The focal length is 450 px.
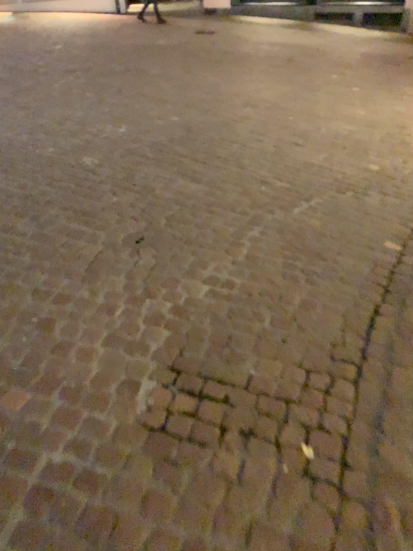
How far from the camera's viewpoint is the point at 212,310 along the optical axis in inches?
80.0

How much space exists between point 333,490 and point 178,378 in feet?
2.12

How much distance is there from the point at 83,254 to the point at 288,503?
1.62m

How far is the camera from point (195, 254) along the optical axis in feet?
7.99

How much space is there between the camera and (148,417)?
4.99ft

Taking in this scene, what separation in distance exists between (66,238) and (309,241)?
1385mm

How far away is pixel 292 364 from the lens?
176cm

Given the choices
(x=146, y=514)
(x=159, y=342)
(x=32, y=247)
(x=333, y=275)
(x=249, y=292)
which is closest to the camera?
(x=146, y=514)

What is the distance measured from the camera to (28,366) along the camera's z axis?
1.71 metres

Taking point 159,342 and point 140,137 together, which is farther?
point 140,137

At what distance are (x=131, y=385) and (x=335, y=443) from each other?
729 millimetres

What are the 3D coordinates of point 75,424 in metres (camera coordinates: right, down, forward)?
(-0.43, 0.51, 1.48)

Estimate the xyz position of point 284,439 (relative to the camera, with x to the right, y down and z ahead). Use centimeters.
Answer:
(25, 55, 146)

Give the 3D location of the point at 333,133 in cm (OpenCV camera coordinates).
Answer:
(127, -136, 448)

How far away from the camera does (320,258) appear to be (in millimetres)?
2434

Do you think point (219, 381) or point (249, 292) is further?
point (249, 292)

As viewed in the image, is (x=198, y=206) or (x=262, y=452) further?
(x=198, y=206)

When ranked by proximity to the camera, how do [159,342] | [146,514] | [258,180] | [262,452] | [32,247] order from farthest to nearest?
[258,180] > [32,247] > [159,342] > [262,452] > [146,514]

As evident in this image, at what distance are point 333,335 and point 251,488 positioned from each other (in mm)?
805

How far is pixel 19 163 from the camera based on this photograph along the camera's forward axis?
3.56m

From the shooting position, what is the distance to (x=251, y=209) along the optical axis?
116 inches

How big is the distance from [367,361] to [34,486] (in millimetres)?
1260

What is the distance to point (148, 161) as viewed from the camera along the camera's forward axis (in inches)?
143
